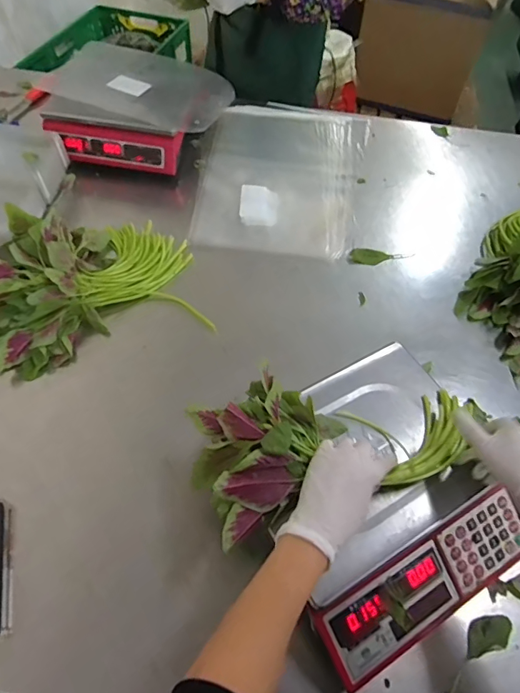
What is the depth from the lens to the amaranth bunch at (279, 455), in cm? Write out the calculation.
Opposite edges: (195, 483), (456, 396)
Real size across the view ≈ 33.4 cm
Size in pixels = √((456 - 195)² + (483 - 396)²) = 275 px
Focal length ≈ 450 px
Distance = focal length × real size / size in pixels = 450 × 33.4 / 275 = 54.7 cm
